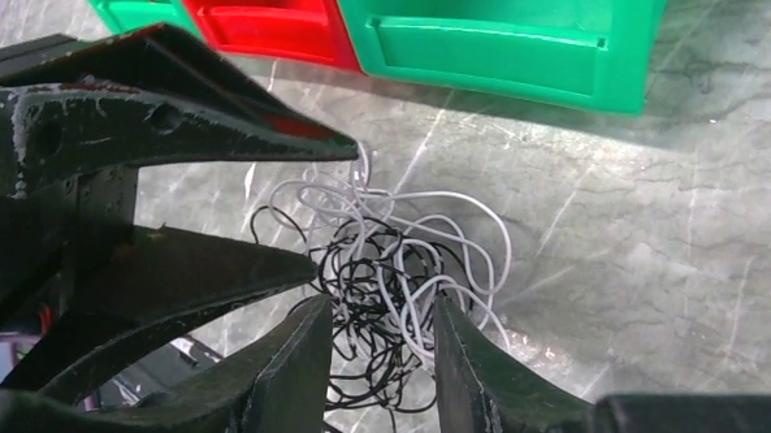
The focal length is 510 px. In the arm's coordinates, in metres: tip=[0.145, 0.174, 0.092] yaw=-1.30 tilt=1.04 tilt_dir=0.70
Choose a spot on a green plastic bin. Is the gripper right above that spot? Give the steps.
Green plastic bin: at (596, 7)
Going straight down, the gripper lands at: (510, 289)
Gap right in the picture: about 0.037 m
Gap up in the picture: about 0.113 m
Picture right, in the arm's axes = (cos(yaw), sin(yaw)) = (cos(-1.30), sin(-1.30)) = (0.267, -0.964)
Picture up, in the arm's axes = (-sin(yaw), cos(yaw)) = (0.964, 0.267)
Move = gap right * picture right + gap up * picture up = 0.037 * (0.267, -0.964) + 0.113 * (0.964, 0.267) = (0.119, -0.005) m
Target = tip + move = (0.145, 0.174) + (0.119, -0.005) = (0.264, 0.169) m
Length of the move = sqrt(0.119^2 + (-0.005)^2) = 0.119 m
Lined up (within 0.02 m)? 0.119 >= 0.02, so no
